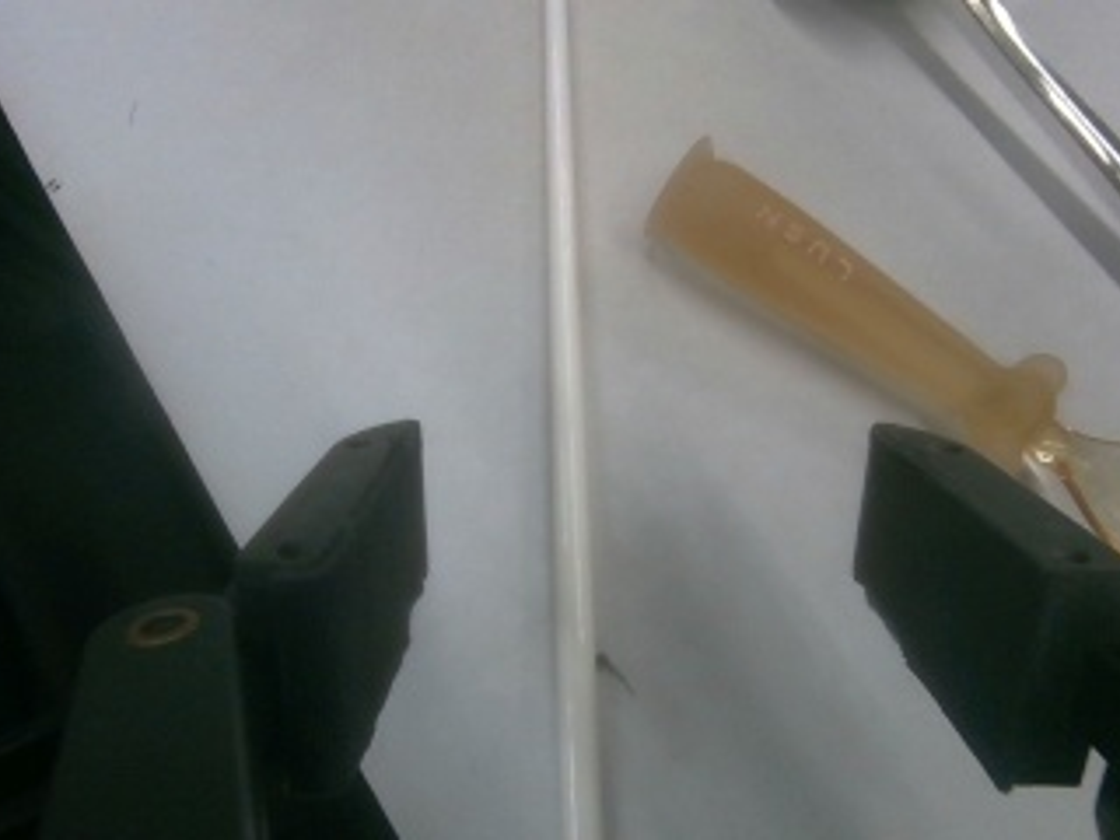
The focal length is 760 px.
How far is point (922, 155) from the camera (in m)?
0.153
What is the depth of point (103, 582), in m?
0.189
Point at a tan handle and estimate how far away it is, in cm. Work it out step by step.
Pixel: (726, 218)
Edge pixels: (673, 180), (1048, 425)
Size in the image = √((1048 − 673)² + (425 − 180)²) = 448 px
Actual size ≈ 7.8 cm
Distance = focal length × actual size / size in the image = 760 × 7.8 / 448 = 13.2 cm
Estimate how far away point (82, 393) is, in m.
0.200
